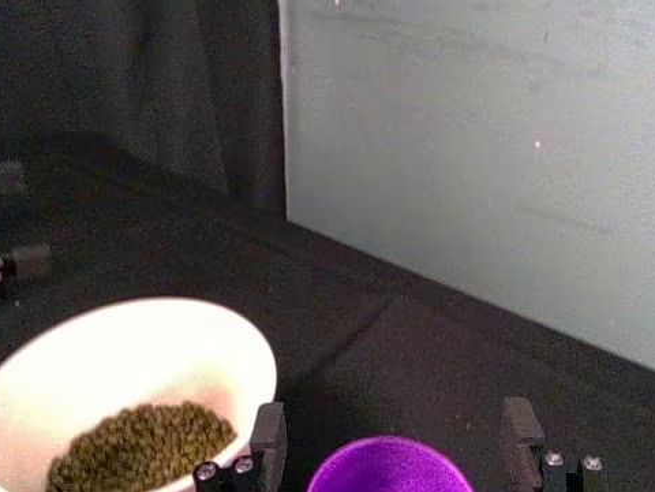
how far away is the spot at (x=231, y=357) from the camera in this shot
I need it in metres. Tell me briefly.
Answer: From where the picture was taken, the spot at (x=231, y=357) is about 0.307 metres away.
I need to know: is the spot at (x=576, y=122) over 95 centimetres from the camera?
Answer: No.
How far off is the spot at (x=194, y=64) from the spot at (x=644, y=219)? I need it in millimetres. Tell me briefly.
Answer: Measured point to point, the spot at (x=644, y=219) and the spot at (x=194, y=64) are 665 millimetres apart.
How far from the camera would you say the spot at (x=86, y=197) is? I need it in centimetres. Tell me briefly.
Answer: Looking through the camera, the spot at (x=86, y=197) is about 60.7 centimetres away.
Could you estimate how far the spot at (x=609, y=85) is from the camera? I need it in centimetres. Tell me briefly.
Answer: The spot at (x=609, y=85) has a depth from the camera of 57.8 centimetres.
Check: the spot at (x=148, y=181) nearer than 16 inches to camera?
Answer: No.
